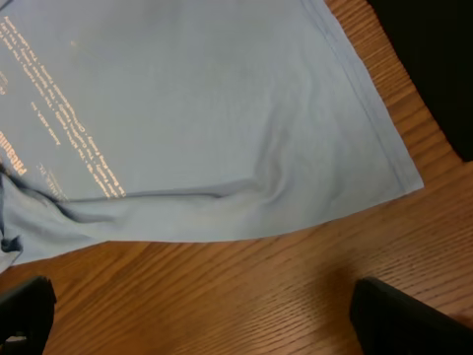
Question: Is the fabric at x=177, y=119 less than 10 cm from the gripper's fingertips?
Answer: No.

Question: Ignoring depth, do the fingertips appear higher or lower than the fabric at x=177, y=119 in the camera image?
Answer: Lower.

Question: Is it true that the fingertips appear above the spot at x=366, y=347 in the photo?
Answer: Yes.

